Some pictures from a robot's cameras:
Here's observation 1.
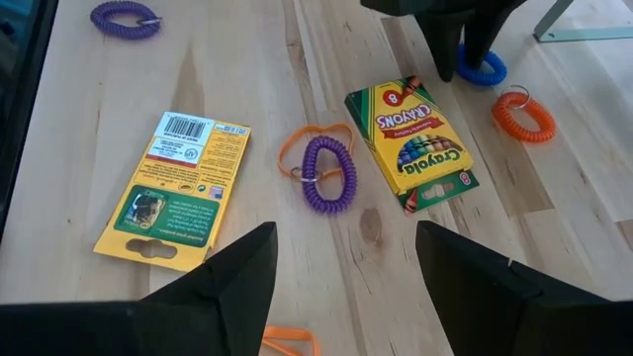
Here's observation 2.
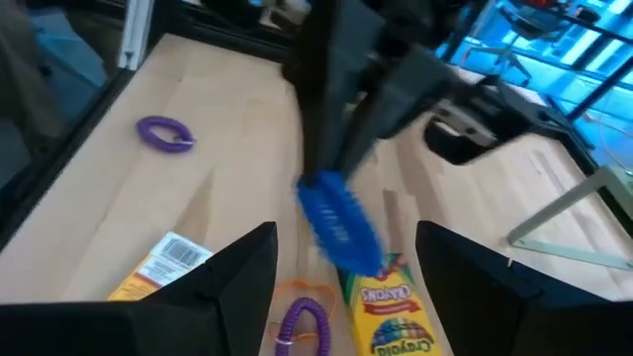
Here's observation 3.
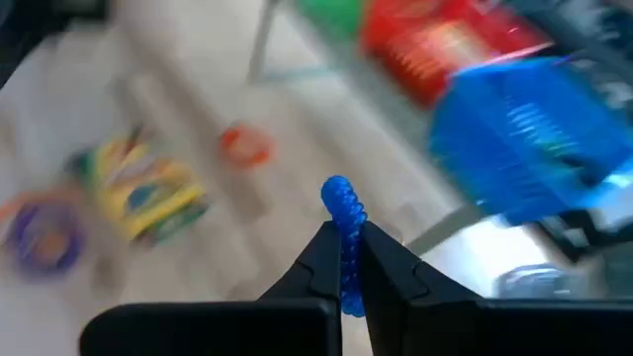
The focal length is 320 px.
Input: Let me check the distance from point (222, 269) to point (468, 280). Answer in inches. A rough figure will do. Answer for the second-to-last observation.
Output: Estimated: 2 in.
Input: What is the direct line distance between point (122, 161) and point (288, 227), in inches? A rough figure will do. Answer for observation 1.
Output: That's roughly 5 in.
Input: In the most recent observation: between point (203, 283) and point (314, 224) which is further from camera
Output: Point (314, 224) is more distant.
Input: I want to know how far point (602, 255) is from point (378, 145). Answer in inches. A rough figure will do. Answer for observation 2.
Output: Roughly 13 in in a straight line.
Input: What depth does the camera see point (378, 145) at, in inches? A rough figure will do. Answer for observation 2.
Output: Roughly 17 in.
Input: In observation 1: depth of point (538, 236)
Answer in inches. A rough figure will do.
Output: Around 10 in.
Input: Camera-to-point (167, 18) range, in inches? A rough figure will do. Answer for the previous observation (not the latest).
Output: Estimated at 18 in.
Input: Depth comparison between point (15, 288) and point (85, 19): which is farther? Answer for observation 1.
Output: Point (85, 19), by depth.
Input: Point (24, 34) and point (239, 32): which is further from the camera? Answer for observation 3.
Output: Point (239, 32) is farther.
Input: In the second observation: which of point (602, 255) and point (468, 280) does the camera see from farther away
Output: That's point (602, 255).
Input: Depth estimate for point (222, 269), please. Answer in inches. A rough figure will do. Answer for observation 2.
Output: Its depth is about 3 in.
